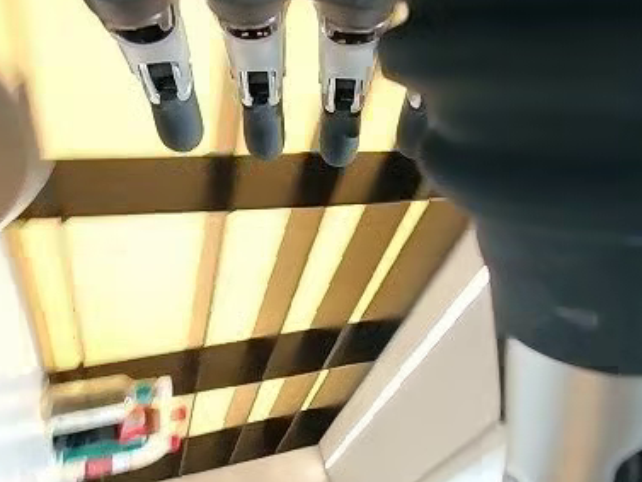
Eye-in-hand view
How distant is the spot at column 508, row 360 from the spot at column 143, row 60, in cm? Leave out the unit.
11.2
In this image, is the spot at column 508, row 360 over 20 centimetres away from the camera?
no
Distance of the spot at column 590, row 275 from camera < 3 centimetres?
no
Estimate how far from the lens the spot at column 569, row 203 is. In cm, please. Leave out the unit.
6.6
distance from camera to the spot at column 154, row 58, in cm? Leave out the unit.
13.7
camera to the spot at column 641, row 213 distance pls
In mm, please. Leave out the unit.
62
